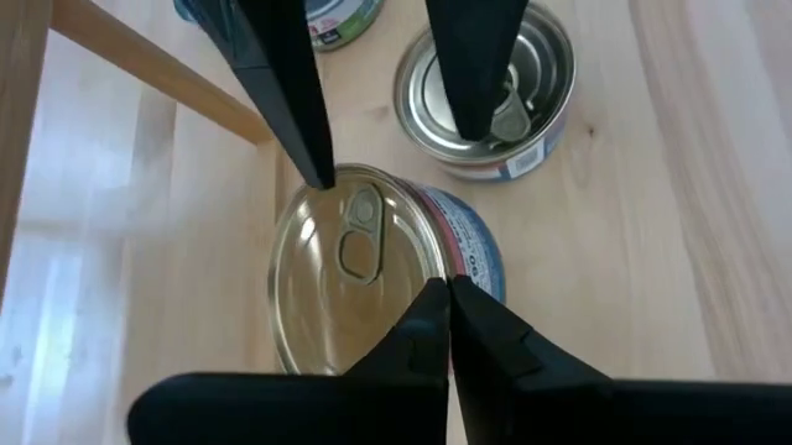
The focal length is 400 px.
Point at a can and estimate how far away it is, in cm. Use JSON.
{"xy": [378, 234], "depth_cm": 12.1}
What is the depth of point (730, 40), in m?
0.19
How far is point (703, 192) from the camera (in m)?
0.18
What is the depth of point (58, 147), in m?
0.37
